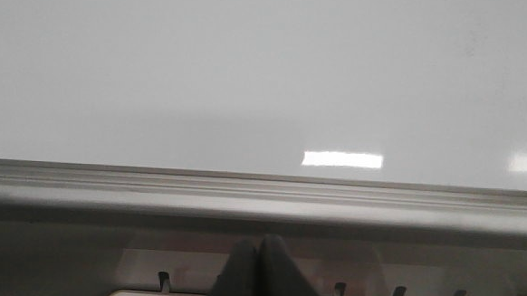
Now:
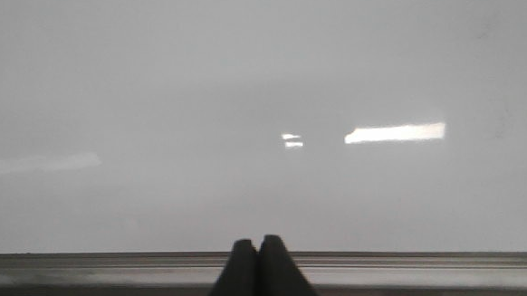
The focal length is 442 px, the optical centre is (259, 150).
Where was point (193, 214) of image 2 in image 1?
[98, 116]
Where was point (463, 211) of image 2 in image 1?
[421, 136]
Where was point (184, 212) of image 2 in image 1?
[87, 113]
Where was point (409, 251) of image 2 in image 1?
[357, 179]
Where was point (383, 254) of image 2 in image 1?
[327, 182]
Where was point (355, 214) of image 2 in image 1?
[298, 132]
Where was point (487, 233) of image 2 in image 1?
[447, 164]
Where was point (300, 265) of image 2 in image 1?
[226, 189]
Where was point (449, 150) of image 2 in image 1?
[412, 63]
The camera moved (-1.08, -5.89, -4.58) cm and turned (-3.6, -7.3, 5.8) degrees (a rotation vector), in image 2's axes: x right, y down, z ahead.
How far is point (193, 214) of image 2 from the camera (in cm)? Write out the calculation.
Match in image 1: (98, 116)
Lens distortion: small
Corrected for the turn = (98, 116) rotated by (3.6, 7.3, -5.8) degrees = (155, 103)
Parallax in y = 103 − 214 = -111 px
Pixels from centre = 103 − 150 = -47 px
Depth = (focal length × move down − pixels from centre × move ahead) / parallax = (442 × (-5.89) − (-47) × (-4.58)) / (-111) = (-2603.38 − 215.26) / (-111) = -2818.64 / (-111) = 25.4 cm
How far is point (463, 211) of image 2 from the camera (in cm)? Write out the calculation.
Match in image 1: (421, 136)
Lens distortion: small
Corrected for the turn = (421, 136) rotated by (3.6, 7.3, -5.8) degrees = (485, 86)
Parallax in y = 86 − 211 = -125 px
Pixels from centre = 86 − 150 = -64 px
Depth = (focal length × move down − pixels from centre × move ahead) / parallax = (442 × (-5.89) − (-64) × (-4.58)) / (-125) = (-2603.38 − 293.12) / (-125) = -2896.5 / (-125) = 23.2 cm
